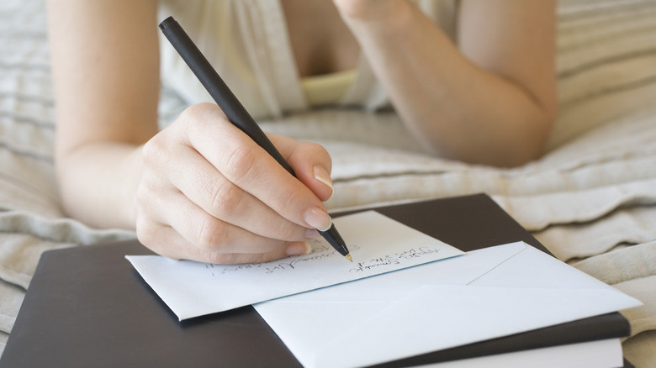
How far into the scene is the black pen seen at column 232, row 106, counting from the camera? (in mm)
409
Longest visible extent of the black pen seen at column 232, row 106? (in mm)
132
